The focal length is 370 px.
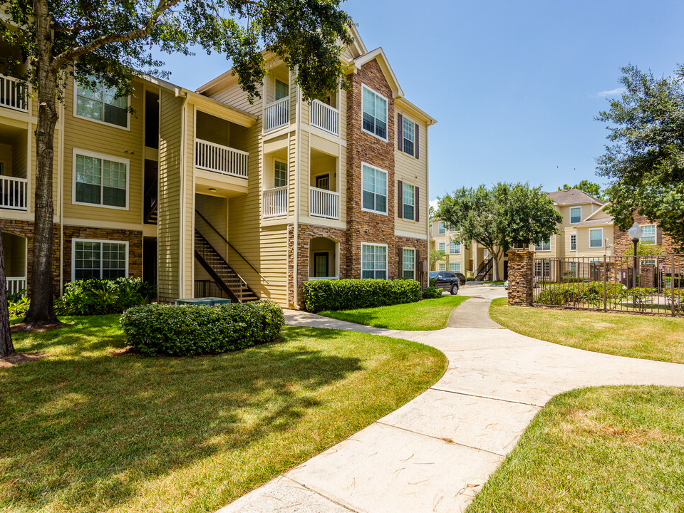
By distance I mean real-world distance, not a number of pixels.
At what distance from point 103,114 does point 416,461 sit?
16.3 metres

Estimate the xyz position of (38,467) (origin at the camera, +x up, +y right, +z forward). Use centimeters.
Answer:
(-169, -243, 296)

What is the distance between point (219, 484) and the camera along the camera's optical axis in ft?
8.85

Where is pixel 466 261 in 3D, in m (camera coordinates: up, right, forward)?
(-0.62, 14.57, 43.31)

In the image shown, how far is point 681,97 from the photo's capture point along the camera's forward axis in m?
13.3

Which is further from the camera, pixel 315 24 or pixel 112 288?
pixel 112 288

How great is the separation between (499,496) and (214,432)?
8.35ft

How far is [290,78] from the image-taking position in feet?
45.7

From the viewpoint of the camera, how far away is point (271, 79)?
1530 cm

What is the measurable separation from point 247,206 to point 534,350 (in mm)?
11917

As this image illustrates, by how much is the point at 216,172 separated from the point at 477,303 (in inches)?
444

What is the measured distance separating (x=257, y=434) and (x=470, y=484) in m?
1.94

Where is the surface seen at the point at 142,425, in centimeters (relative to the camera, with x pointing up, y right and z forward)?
(-172, -203, 377)

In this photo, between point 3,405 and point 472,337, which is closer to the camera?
point 3,405

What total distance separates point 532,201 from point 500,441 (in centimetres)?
3349

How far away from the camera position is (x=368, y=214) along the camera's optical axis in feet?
53.5

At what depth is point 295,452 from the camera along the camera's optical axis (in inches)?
125

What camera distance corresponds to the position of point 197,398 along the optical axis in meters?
4.54

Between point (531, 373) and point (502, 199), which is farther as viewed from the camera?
point (502, 199)

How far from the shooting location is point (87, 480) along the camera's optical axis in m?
2.76

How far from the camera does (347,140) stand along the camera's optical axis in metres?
15.8

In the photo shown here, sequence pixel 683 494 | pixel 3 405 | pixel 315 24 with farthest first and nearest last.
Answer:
pixel 315 24
pixel 3 405
pixel 683 494

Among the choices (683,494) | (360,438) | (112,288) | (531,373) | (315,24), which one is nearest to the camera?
(683,494)
